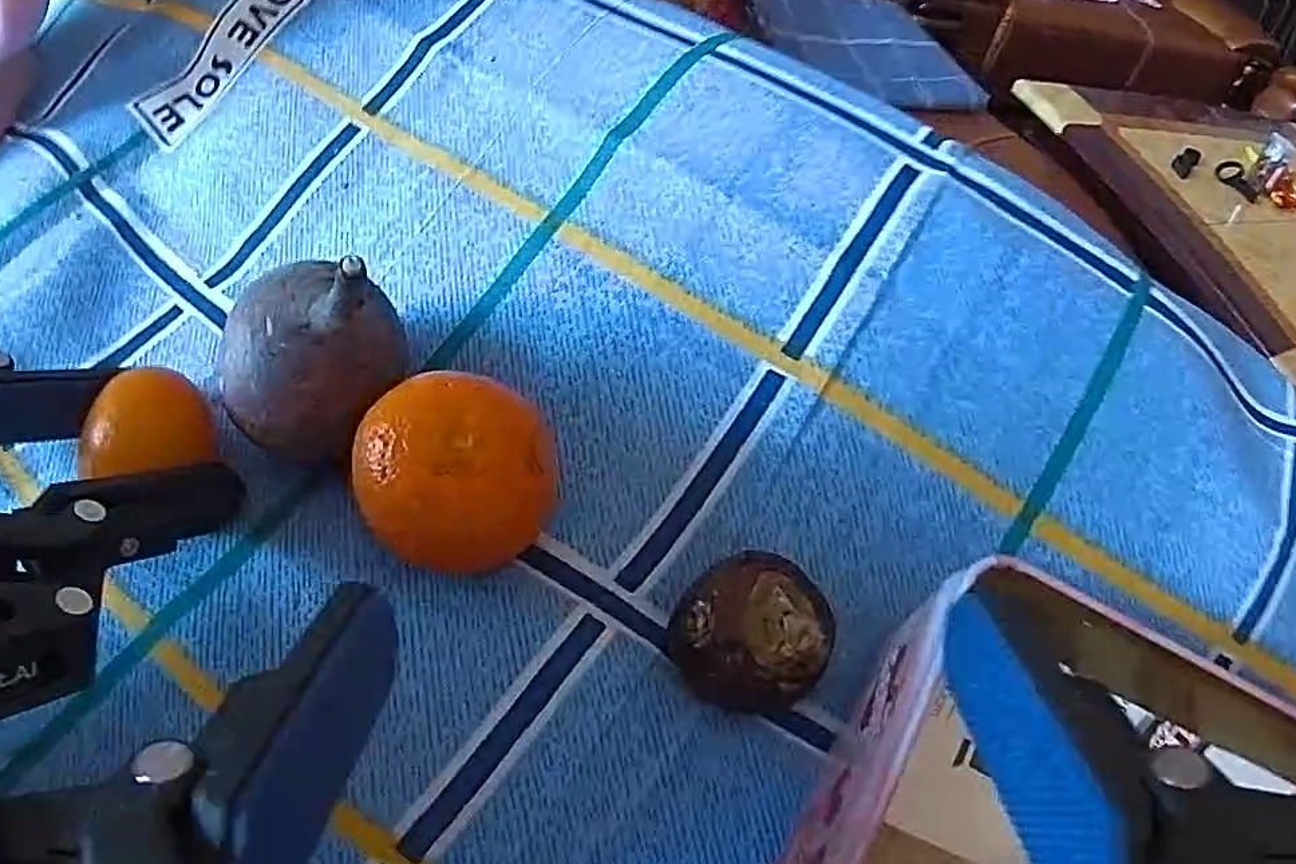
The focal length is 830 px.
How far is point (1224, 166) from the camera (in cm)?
121.5
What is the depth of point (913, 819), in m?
0.17
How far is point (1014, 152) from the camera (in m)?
1.18
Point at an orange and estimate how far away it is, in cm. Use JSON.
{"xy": [451, 461], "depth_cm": 16.9}
